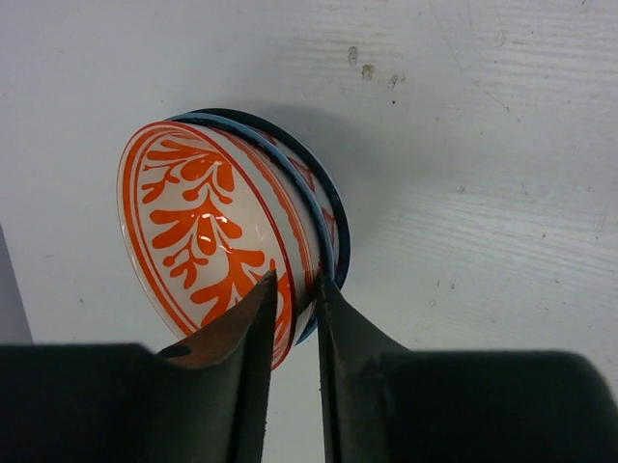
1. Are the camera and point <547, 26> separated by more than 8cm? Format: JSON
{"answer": true}
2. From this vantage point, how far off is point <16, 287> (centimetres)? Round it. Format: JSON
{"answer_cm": 39}
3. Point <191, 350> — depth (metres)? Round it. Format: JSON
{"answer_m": 0.08}
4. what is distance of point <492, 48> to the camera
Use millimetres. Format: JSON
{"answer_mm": 170}
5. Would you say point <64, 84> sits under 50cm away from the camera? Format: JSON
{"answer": true}
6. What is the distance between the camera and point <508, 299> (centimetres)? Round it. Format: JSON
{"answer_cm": 21}
